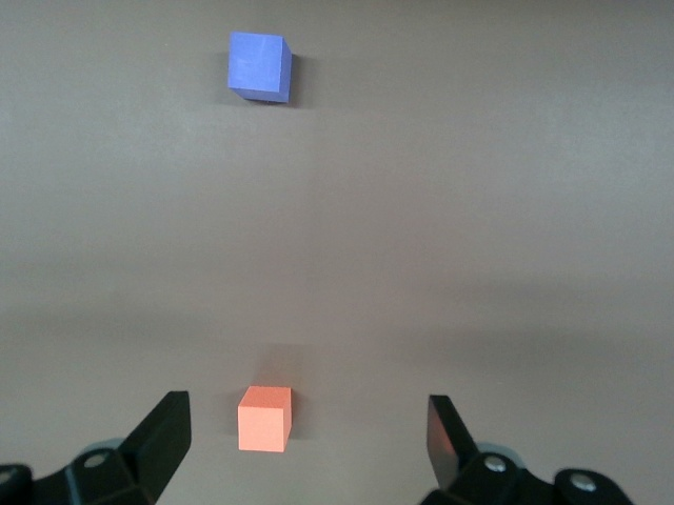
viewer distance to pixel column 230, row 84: 459 millimeters
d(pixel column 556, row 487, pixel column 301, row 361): 499 millimeters
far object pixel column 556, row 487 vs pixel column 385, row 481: pixel column 385, row 481
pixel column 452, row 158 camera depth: 521 millimeters
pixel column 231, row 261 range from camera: 555 millimeters
